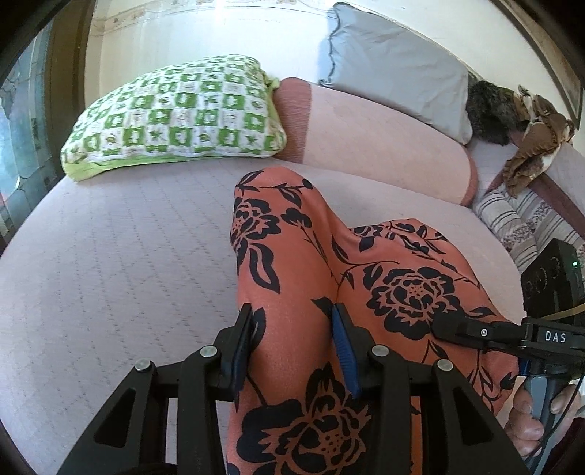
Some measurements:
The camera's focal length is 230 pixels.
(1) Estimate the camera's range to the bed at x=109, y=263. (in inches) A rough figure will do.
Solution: 8 in
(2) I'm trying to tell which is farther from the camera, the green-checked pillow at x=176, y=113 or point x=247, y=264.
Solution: the green-checked pillow at x=176, y=113
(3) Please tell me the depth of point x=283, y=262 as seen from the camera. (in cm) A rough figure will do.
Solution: 12 cm
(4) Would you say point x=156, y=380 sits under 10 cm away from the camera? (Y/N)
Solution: Y
